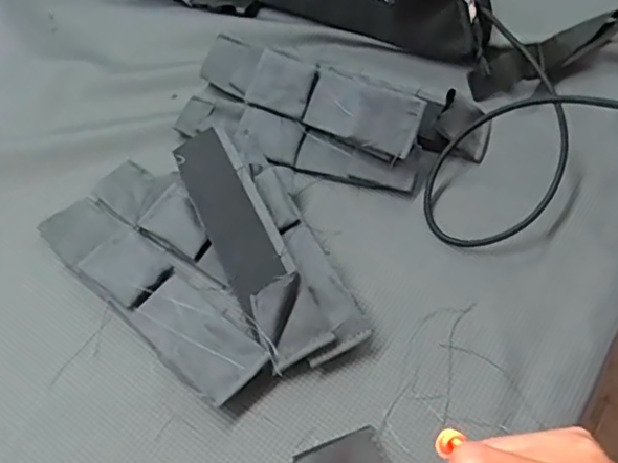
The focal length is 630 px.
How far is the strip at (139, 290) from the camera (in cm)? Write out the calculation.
Opposite edges: (60, 211), (243, 384)
Real size ≈ 17.1 cm
Size in the image = sqrt((243 - 60)^2 + (384 - 211)^2) = 252 px
Depth = focal length * real size / size in the image = 630 * 17.1 / 252 = 42.8 cm
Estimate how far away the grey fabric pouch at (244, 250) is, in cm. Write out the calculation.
Opposite edges: (189, 138), (306, 356)
Real size ≈ 17.3 cm
Size in the image = sqrt((306 - 189)^2 + (356 - 138)^2) = 247 px
Depth = focal length * real size / size in the image = 630 * 17.3 / 247 = 44.1 cm
